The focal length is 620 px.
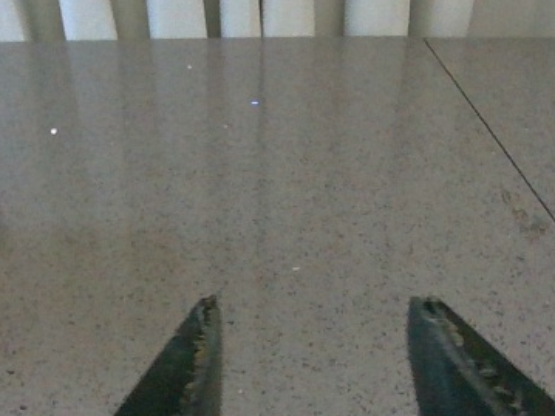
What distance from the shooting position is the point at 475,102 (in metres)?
0.56

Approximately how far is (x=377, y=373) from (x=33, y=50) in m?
0.54

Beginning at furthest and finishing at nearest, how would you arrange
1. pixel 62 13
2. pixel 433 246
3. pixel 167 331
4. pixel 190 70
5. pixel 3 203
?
pixel 62 13
pixel 190 70
pixel 3 203
pixel 433 246
pixel 167 331

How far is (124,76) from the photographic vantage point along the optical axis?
0.60m

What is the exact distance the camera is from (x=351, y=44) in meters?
0.68

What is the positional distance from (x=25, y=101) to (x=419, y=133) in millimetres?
354

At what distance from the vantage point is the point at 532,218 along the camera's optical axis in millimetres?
407

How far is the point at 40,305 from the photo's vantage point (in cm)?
33.1

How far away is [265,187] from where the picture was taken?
432 mm

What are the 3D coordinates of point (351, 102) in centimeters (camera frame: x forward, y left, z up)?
(55.4, -6.6, 9.5)

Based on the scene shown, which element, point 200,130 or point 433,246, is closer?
point 433,246

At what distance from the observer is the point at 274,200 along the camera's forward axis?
0.42 metres

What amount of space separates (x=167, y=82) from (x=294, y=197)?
23.2cm

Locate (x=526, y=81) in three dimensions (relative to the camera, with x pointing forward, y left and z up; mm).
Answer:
(599, -239, 123)

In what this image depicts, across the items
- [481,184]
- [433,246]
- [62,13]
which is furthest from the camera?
[62,13]

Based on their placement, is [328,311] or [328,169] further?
[328,169]

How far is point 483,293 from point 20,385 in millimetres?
243

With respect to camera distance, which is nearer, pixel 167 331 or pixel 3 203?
pixel 167 331

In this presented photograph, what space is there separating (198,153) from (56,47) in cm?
30.0

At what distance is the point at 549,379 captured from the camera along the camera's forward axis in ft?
0.98

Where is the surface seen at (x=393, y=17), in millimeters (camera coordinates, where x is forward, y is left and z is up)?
(694, -131, 216)

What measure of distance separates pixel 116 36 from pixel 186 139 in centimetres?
27.8

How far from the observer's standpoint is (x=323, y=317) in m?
0.33
